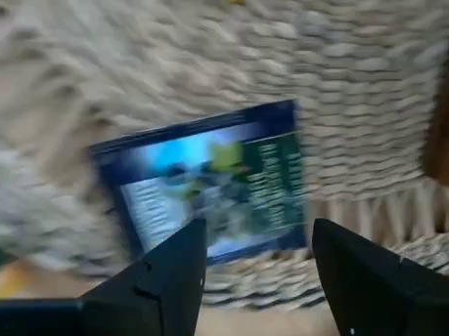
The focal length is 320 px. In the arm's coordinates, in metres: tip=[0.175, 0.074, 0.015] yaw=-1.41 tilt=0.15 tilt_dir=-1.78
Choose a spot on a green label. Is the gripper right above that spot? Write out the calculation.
Green label: pixel (211, 186)
Spot straight below the gripper: (251, 197)
Gap right in the image ~ -0.017 m
Gap up in the image ~ 0.007 m
Image right, in the arm's axes = (cos(yaw), sin(yaw)) = (cos(-1.41), sin(-1.41)) = (0.160, -0.987)
Image up, in the arm's axes = (-sin(yaw), cos(yaw)) = (0.987, 0.160)
Move = gap right * image right + gap up * image up = -0.017 * (0.160, -0.987) + 0.007 * (0.987, 0.160) = (0.004, 0.018) m
New position = tip + move = (0.175, 0.074) + (0.004, 0.018) = (0.179, 0.092) m
Length of the move = sqrt(0.004**2 + 0.018**2) = 0.018 m
Lined up (within 0.02 m)? 0.018 < 0.02, so yes
